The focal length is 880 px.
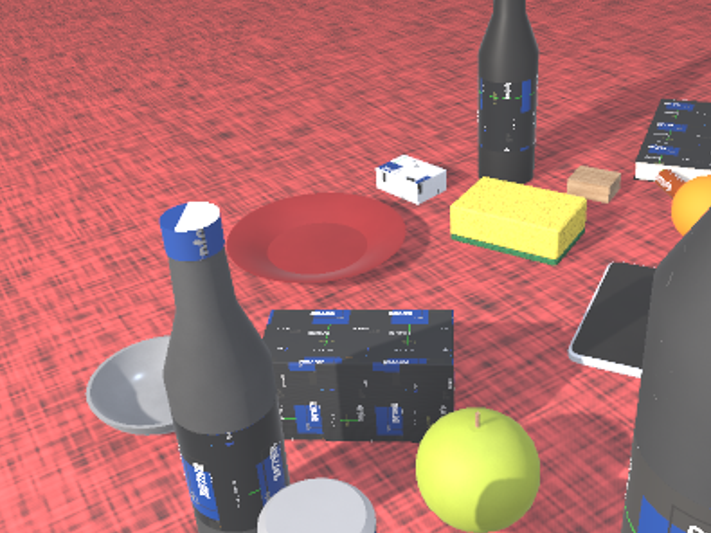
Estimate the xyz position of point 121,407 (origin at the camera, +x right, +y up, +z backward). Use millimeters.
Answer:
(-177, -106, -660)

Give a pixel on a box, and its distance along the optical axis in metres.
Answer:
(362, 373), 0.588 metres

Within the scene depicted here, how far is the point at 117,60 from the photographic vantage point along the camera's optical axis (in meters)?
1.401

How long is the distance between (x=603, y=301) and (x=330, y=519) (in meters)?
0.414

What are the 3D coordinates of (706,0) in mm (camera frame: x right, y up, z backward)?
(568, 431, -1440)

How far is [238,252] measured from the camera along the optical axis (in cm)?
82.3

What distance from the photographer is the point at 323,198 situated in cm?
90.4

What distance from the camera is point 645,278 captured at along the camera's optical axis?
0.757 m

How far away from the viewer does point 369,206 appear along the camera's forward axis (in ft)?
2.902

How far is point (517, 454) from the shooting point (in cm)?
51.7

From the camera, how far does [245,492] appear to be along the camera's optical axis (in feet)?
1.614

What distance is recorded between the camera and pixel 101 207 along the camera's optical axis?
3.143 ft
